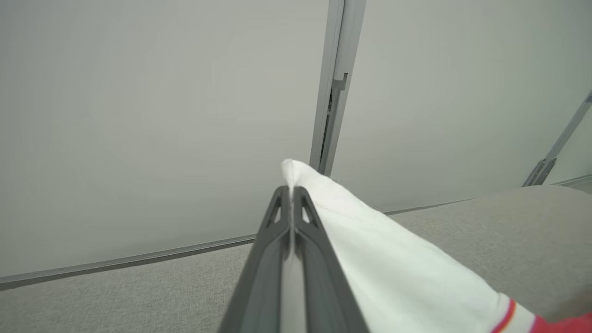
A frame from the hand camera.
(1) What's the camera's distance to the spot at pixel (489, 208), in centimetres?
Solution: ~36.4 cm.
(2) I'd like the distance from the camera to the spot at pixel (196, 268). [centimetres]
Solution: ~22.5 cm.
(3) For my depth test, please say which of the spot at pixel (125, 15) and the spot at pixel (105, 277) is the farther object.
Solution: The spot at pixel (125, 15).
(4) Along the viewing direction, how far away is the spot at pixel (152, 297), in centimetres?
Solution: ~19.3 cm.
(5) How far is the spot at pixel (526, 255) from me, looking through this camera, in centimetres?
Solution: ~26.6 cm.
